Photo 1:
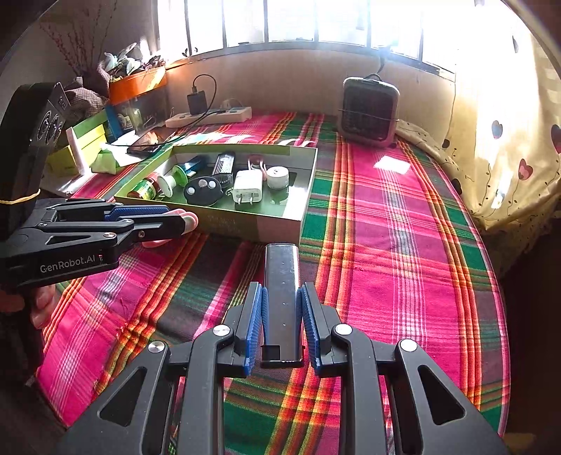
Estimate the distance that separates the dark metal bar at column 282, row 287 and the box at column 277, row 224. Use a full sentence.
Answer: The estimated distance from the box at column 277, row 224 to the dark metal bar at column 282, row 287 is 7.3 cm.
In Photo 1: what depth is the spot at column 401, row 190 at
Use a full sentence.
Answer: From the lens, the spot at column 401, row 190 is about 26.6 cm away.
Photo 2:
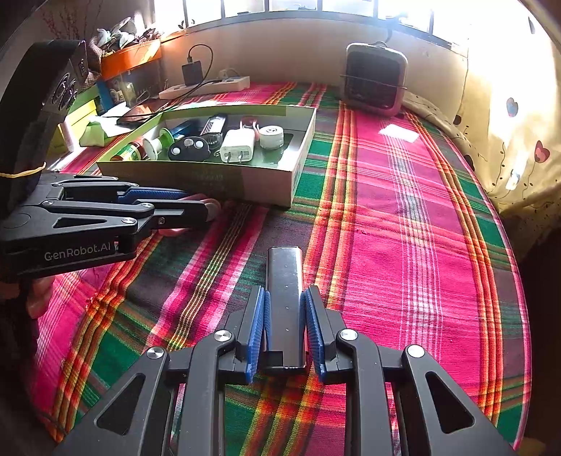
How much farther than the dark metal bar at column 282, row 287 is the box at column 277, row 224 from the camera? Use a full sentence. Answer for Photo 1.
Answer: With the dark metal bar at column 282, row 287 set to zero depth, the box at column 277, row 224 sits at 6.1 cm.
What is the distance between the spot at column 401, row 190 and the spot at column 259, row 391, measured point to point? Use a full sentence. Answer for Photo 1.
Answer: The direct distance between the spot at column 401, row 190 and the spot at column 259, row 391 works out to 29.3 cm.
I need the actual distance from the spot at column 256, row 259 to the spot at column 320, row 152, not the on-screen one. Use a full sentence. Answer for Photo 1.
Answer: A straight line from the spot at column 256, row 259 to the spot at column 320, row 152 would be 23.8 cm long.
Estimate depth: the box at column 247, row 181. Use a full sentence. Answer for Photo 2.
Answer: In camera coordinates, the box at column 247, row 181 has a depth of 16.8 cm.
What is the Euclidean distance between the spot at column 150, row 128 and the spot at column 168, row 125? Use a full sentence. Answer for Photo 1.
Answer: The spot at column 150, row 128 and the spot at column 168, row 125 sit about 15.3 cm from each other.
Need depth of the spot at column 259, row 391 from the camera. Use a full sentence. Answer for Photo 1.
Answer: The spot at column 259, row 391 sits 11.5 cm from the camera.
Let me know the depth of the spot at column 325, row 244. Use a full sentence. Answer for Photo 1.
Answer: Seen from the camera, the spot at column 325, row 244 lies at a depth of 20.3 cm.
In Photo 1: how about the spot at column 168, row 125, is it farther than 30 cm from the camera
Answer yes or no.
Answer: yes
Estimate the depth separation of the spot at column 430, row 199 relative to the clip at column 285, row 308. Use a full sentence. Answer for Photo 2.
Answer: Taking the clip at column 285, row 308 as the reference, the spot at column 430, row 199 is farther away by 7.4 cm.
